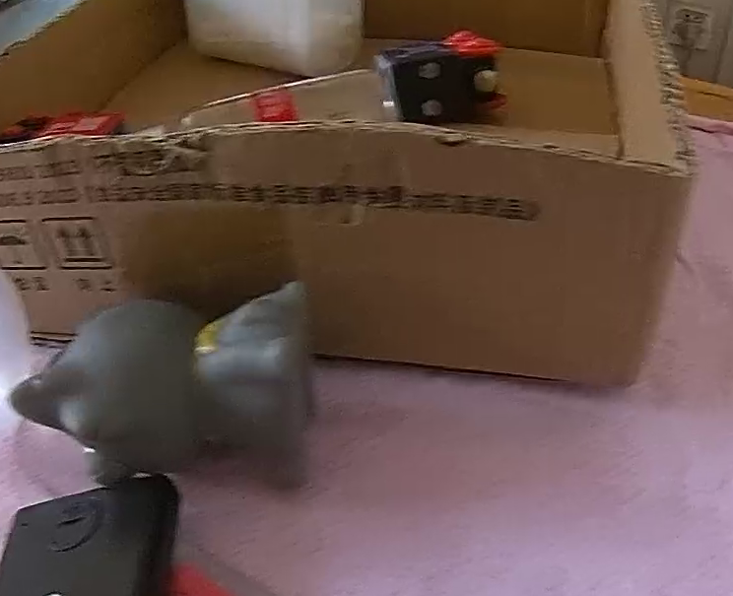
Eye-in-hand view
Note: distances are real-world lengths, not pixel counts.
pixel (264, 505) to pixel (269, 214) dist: 7 centimeters.
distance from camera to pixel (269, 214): 18 centimeters.
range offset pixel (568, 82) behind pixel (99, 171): 16 centimeters.
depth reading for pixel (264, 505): 18 centimeters.
